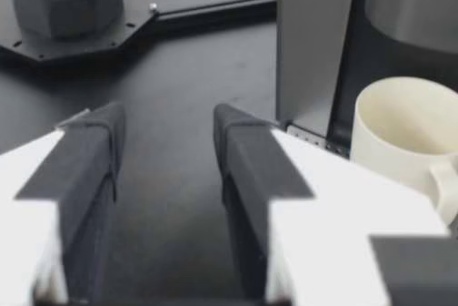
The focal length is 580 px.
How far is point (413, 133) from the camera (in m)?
0.436
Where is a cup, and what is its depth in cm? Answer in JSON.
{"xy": [404, 139], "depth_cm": 44.2}
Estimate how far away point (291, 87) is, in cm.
49.2
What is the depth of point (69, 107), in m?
0.591
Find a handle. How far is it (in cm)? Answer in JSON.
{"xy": [444, 175], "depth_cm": 36.1}
